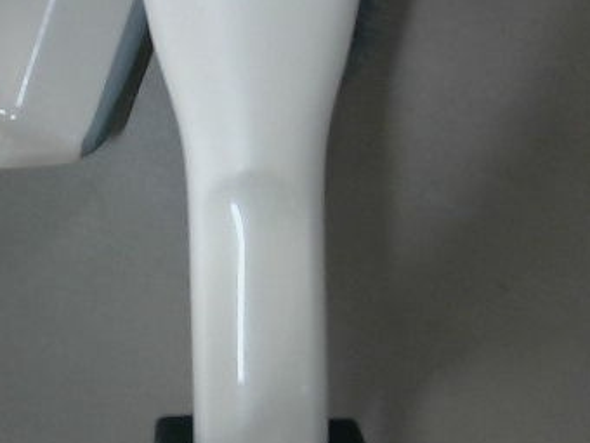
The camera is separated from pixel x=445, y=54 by 17.1 cm.
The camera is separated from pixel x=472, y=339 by 18.9 cm.
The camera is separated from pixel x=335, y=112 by 17.6 cm.
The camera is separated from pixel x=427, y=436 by 19.7 cm.
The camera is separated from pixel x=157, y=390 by 20.1 cm.
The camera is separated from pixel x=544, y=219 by 17.9 cm.
